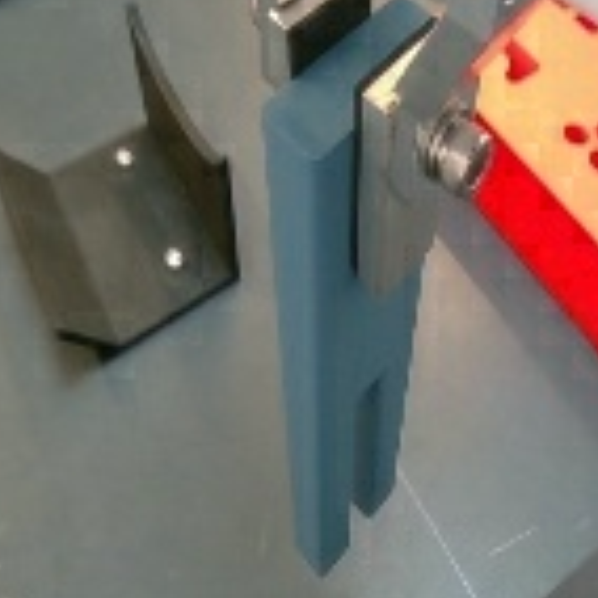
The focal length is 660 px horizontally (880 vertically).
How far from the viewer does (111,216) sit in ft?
1.36

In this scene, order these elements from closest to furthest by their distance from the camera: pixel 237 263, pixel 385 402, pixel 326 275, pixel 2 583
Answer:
pixel 326 275
pixel 385 402
pixel 2 583
pixel 237 263

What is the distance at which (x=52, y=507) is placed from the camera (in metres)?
0.33

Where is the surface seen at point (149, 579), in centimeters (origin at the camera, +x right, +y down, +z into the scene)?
(-7.2, 10.2, 31.5)

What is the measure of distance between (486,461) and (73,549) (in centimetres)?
21.3

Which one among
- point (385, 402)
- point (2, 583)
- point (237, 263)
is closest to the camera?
point (385, 402)

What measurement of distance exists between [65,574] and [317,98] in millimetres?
254

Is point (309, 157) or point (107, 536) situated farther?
point (107, 536)

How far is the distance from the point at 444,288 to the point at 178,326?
0.520ft

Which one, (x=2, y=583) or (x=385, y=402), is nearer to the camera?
(x=385, y=402)

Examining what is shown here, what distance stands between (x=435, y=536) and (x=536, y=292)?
0.14 metres

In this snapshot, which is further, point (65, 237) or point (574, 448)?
point (65, 237)

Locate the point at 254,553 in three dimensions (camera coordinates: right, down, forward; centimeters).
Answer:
(-2.2, 9.4, 31.9)

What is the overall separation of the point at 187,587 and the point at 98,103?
0.911 ft

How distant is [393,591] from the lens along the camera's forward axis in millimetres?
310

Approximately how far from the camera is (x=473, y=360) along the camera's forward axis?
37.1 centimetres

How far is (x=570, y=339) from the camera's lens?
0.38m

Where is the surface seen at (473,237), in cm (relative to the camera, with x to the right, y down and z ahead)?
(11.1, -2.9, 41.3)

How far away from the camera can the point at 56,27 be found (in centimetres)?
51.5

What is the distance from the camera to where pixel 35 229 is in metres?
0.38

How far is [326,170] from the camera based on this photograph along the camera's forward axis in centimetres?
12.7

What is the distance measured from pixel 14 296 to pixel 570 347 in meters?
0.33

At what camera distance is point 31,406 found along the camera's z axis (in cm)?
36.0
